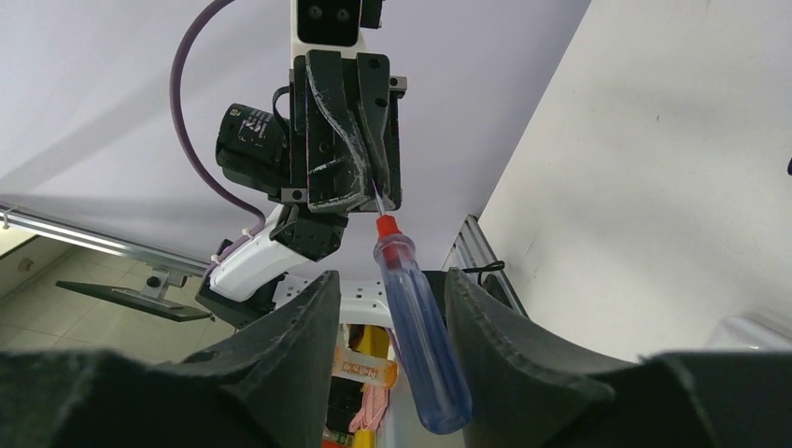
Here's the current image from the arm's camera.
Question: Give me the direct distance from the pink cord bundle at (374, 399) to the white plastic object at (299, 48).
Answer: Best guess: 937 mm.

